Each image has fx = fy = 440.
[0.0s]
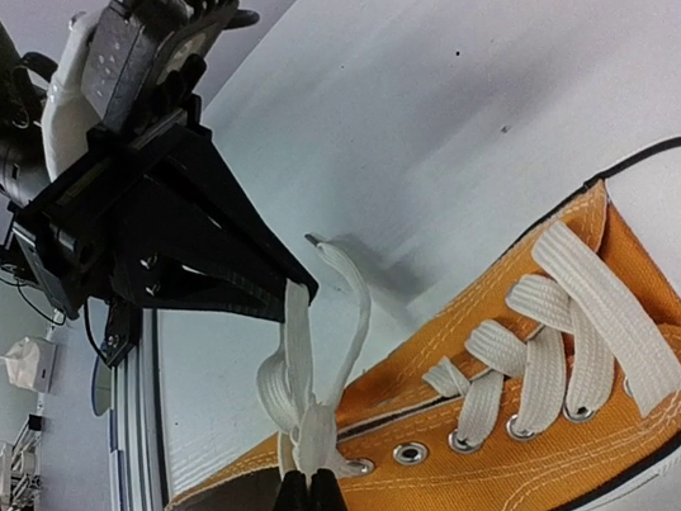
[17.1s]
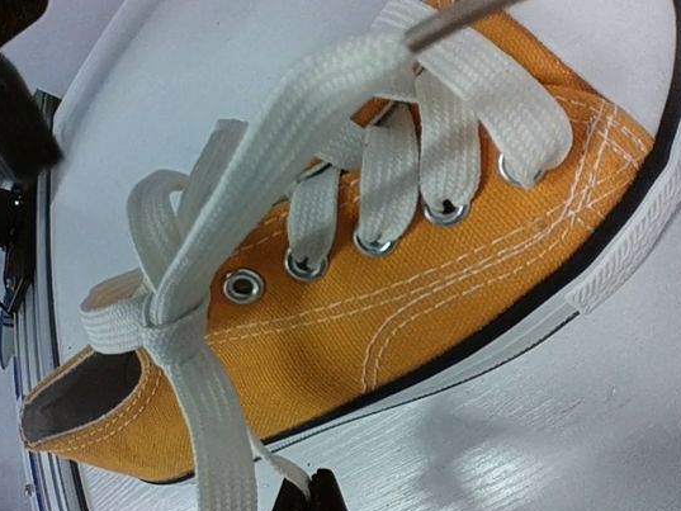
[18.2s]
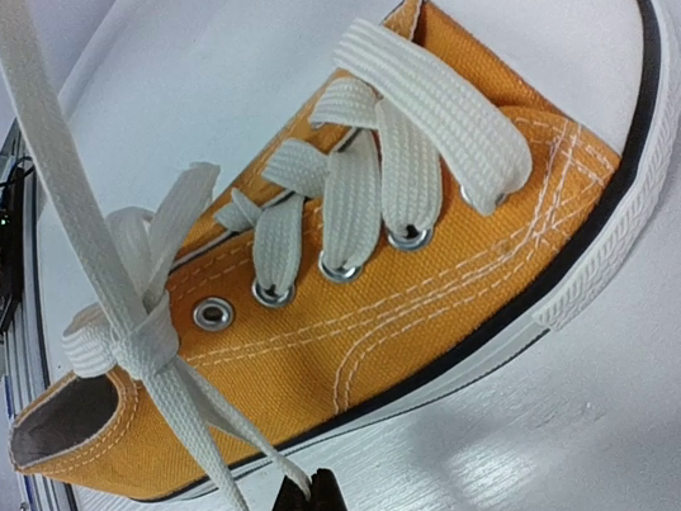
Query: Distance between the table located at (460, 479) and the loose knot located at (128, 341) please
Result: It comes to 91mm.
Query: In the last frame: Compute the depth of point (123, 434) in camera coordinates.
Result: Point (123, 434) sits about 114mm away.
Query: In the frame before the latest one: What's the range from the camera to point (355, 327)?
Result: I'd say 94mm.
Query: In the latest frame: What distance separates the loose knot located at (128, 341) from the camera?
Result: Approximately 73mm.
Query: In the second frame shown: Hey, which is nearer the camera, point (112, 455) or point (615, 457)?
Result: Point (615, 457), I think.
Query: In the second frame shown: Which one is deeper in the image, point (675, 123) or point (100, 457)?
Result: It would be point (100, 457).
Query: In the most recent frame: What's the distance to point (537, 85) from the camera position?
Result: 73mm, roughly.
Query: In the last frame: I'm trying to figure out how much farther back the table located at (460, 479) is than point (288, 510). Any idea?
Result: The gap is 33mm.
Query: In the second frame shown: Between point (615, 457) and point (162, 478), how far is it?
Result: It's about 140mm.
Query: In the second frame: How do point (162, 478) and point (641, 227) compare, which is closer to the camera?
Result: The closer one is point (641, 227).
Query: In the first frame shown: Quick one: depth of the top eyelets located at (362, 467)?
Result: Approximately 127mm.
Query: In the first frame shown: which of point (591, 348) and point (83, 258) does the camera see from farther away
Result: point (83, 258)
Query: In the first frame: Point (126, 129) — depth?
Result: Close to 120mm.
